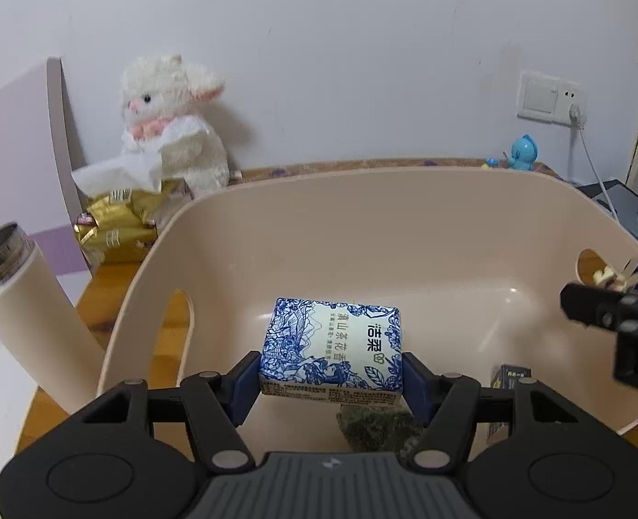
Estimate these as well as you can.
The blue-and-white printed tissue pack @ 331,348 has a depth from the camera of 13.8 cm.
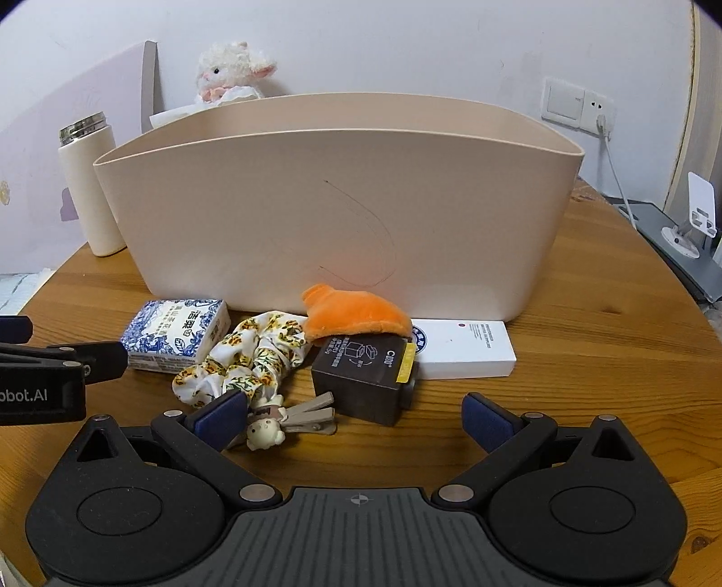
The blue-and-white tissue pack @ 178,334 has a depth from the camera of 16.2 cm.
